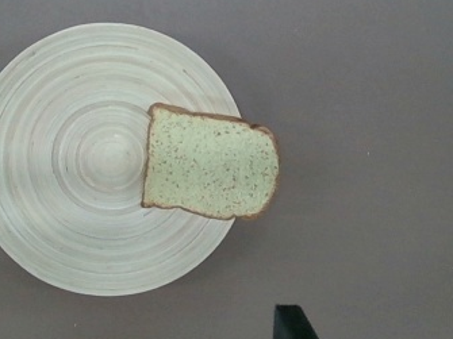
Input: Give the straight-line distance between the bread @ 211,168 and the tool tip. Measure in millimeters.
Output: 392 millimetres
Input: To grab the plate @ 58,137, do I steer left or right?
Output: left
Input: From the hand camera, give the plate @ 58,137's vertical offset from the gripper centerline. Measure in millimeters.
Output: up 3 millimetres
